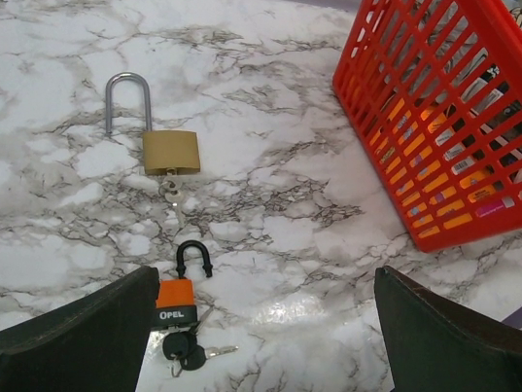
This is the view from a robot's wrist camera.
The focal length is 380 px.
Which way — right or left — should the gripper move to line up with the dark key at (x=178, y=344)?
Left.
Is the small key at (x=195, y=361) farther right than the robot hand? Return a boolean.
False
